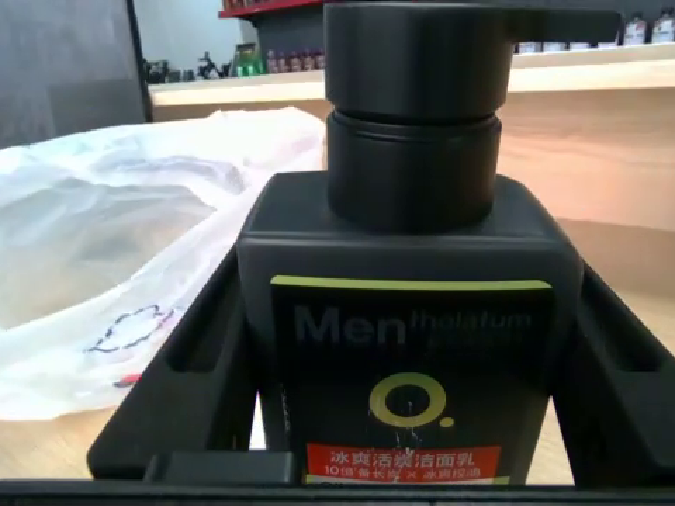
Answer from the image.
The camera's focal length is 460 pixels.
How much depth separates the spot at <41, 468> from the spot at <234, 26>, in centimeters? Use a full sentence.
The depth offset of the spot at <234, 26> relative to the spot at <41, 468> is 212.4 cm.
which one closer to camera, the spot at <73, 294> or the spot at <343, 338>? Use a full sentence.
Comparing the spot at <73, 294> with the spot at <343, 338>, the nearer to the camera is the spot at <343, 338>.
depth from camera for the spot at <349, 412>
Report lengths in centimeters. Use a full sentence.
In this image, the depth of the spot at <349, 412> is roughly 9.2 cm.
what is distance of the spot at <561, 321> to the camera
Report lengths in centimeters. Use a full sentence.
The z-distance from the camera to the spot at <561, 321> is 8.1 cm.
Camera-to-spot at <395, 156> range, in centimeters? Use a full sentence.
The estimated depth of the spot at <395, 156> from the camera is 7.5 cm.
